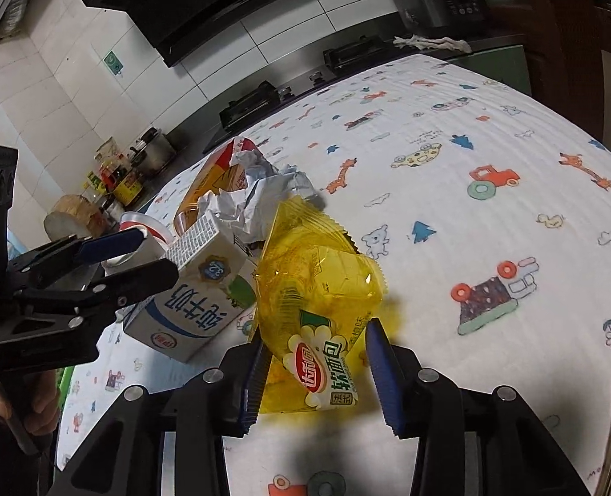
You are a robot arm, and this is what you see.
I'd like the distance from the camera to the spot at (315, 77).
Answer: 71.9 cm
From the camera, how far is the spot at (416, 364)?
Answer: 8.0 cm
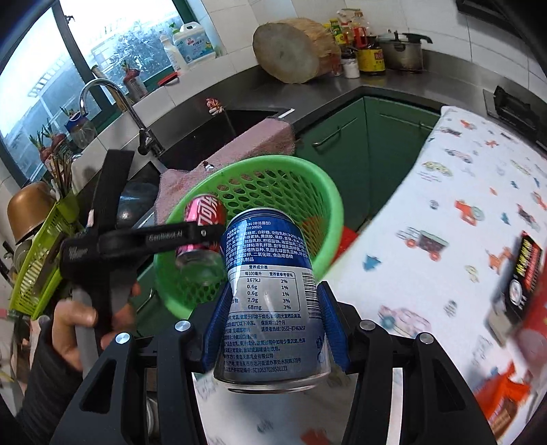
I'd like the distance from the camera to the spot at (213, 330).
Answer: 7.6 cm
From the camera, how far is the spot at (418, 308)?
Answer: 14.4 cm
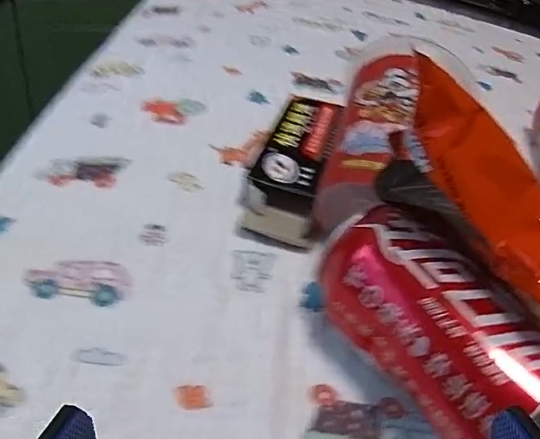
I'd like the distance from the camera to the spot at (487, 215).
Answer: 15.8 cm
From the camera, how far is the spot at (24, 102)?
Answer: 84.1 cm
